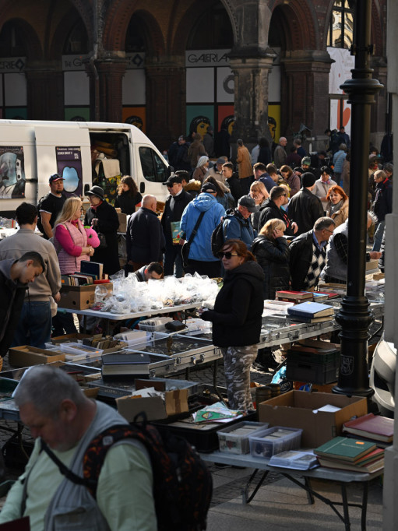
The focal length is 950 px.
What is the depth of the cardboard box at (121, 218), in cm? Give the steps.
Edges: (119, 208), (122, 232)
Physical span ≈ 38.9 cm
Span in the image = √((122 − 119)² + (232 − 208)²) = 24 px
Distance from the camera = focal length × physical span / span in the image = 950 × 38.9 / 24 = 1539.8 cm
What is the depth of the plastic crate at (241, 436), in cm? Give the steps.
Edges: (219, 449), (268, 424)
Physical span ≈ 35.0 cm
Span in the image = √((268 − 219)² + (449 − 424)²) = 55 px
Distance from the camera = focal length × physical span / span in the image = 950 × 35.0 / 55 = 604.5 cm
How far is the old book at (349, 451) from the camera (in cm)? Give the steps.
Edges: (314, 451), (376, 446)
Physical span ≈ 37.3 cm
Span in the image = √((376 − 314)² + (451 − 446)²) = 62 px
Distance from the camera = focal length × physical span / span in the image = 950 × 37.3 / 62 = 571.5 cm
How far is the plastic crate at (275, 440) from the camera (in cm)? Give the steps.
Edges: (249, 449), (302, 432)
Physical span ≈ 34.4 cm
Span in the image = √((302 − 249)² + (449 − 432)²) = 56 px
Distance from the camera = focal length × physical span / span in the image = 950 × 34.4 / 56 = 583.6 cm
